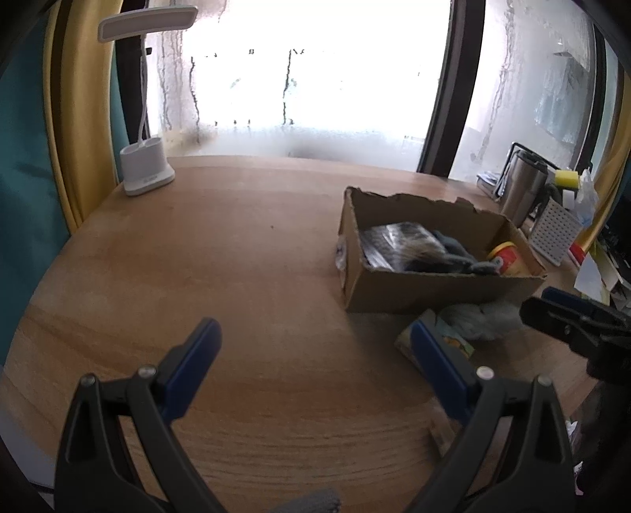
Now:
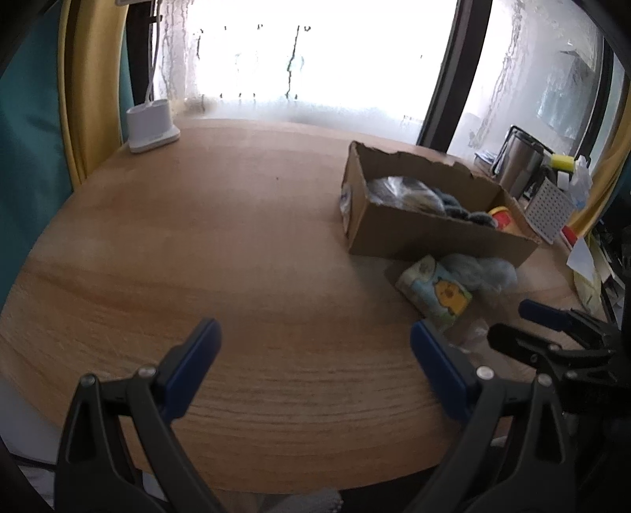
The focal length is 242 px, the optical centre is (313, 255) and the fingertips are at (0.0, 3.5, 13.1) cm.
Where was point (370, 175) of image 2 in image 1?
[368, 223]
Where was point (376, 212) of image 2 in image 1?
[371, 276]
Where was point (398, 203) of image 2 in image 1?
[396, 257]
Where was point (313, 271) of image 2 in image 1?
[309, 334]
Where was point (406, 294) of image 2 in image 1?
[404, 354]
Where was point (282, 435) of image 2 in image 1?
[279, 494]
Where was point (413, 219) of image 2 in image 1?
[412, 280]
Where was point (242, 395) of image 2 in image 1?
[240, 459]
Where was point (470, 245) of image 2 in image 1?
[473, 294]
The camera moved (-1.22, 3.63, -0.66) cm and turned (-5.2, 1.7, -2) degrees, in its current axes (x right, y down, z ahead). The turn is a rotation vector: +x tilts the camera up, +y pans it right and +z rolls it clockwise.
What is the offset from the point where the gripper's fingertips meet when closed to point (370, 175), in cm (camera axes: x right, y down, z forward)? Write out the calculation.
Same point in image 1: (368, 223)
Lens distortion: too large to triangulate
Depth by eye: about 28.7 cm
Right of the camera: about 7.2 cm
Down from the camera: about -10.1 cm
From the fingertips = (right, down, depth) - fingertips = (7.2, -10.1, 28.7) - (0.0, 3.5, 13.1) = (7.2, -13.6, 15.6) cm
Between the fingers? no
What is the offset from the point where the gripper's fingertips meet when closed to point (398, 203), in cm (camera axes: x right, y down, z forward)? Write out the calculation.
Same point in image 1: (396, 257)
Lens distortion: too large to triangulate
Depth by eye: about 22.7 cm
Right of the camera: about 8.4 cm
Down from the camera: about -5.2 cm
From the fingertips = (right, down, depth) - fingertips = (8.4, -5.2, 22.7) - (0.0, 3.5, 13.1) = (8.4, -8.7, 9.6) cm
Between the fingers? no
